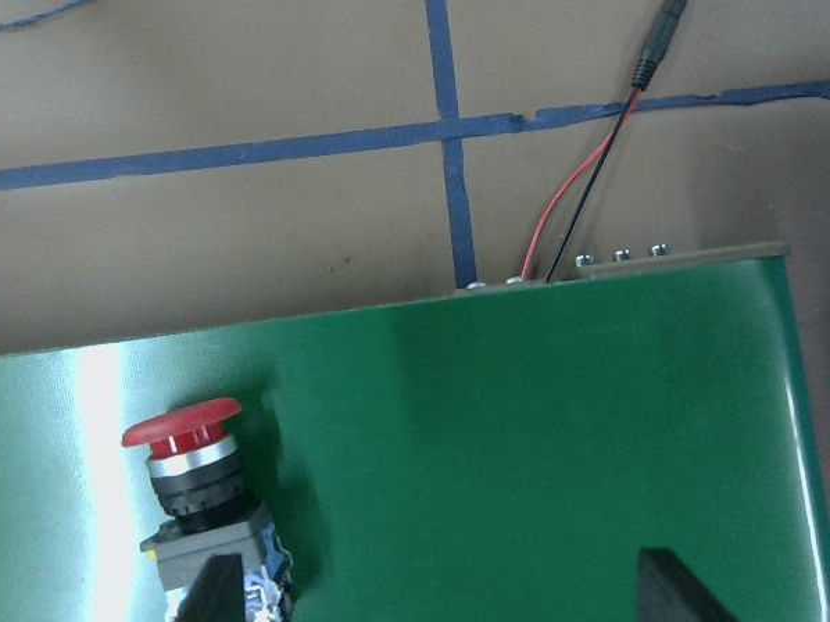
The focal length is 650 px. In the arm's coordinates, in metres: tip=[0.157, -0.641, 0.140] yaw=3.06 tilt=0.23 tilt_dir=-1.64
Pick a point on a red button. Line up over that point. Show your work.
Red button: pixel (186, 429)
Spot straight below the gripper: (424, 518)
Offset right in the image ≈ -0.080 m
Offset up in the image ≈ 0.034 m
Image right, in the arm's axes = (cos(yaw), sin(yaw)) = (cos(3.06), sin(3.06)) = (-0.997, 0.082)
Image up, in the arm's axes = (-sin(yaw), cos(yaw)) = (-0.082, -0.997)
Move = offset right × image right + offset up × image up = -0.080 × (-0.997, 0.082) + 0.034 × (-0.082, -0.997) = (0.077, -0.040) m
New position = tip + move = (0.157, -0.641) + (0.077, -0.040) = (0.234, -0.681) m
Length of the move = √(0.077² + (-0.040)²) = 0.087 m
Already lined up (within 0.02 m)? 0.087 ≥ 0.02, so no
